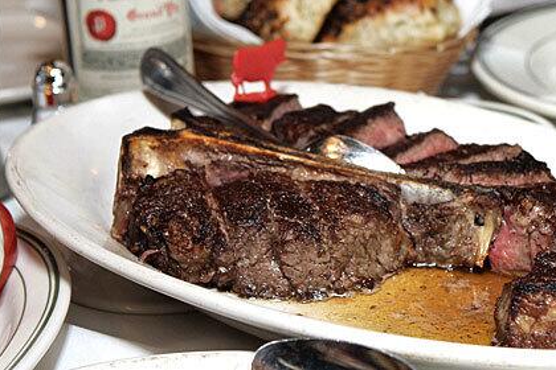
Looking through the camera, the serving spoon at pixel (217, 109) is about 92.2 centimetres away.
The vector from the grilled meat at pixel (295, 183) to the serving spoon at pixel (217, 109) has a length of 11.9 centimetres.
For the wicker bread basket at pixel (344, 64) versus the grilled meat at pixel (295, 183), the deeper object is the wicker bread basket.
